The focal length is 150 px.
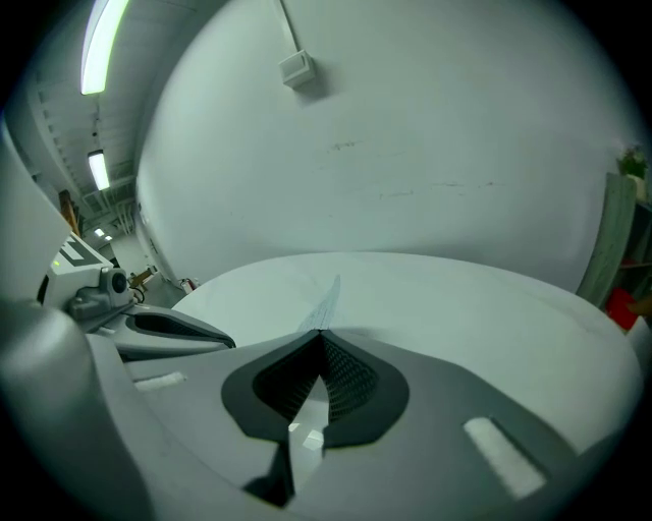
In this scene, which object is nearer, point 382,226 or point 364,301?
point 364,301

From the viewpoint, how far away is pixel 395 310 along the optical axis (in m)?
0.244

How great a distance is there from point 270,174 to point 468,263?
63.7cm

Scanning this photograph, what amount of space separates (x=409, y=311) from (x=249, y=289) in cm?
40.7

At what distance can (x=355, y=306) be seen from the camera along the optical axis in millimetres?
277

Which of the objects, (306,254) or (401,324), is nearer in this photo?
(401,324)

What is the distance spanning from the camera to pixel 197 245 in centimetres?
98.1

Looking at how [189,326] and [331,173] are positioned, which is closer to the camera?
[189,326]

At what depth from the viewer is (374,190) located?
0.376 m

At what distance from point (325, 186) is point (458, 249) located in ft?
1.365

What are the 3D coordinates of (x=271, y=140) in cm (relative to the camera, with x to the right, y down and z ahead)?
(-17.2, -37.7, 40.9)

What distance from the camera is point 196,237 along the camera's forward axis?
927mm

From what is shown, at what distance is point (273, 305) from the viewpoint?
0.331m

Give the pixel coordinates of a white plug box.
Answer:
(297, 70)

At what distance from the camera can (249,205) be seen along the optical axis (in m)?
0.574

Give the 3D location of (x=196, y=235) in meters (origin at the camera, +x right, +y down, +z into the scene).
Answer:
(-0.931, -0.164, 0.916)

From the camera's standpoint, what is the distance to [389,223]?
39.9 cm

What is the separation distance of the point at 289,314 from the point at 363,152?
0.420 meters
